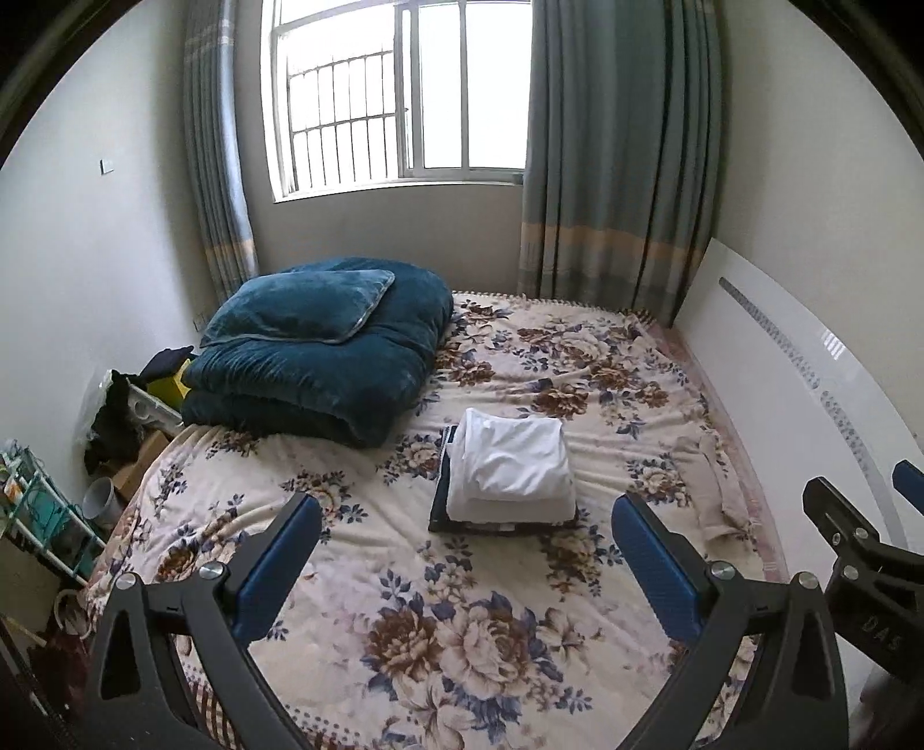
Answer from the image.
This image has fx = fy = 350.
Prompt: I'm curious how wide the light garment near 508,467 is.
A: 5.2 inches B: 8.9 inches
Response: B: 8.9 inches

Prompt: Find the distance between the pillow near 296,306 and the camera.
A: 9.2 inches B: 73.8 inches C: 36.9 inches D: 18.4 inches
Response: C: 36.9 inches

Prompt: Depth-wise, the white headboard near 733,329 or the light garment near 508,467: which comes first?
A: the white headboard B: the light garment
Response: B: the light garment

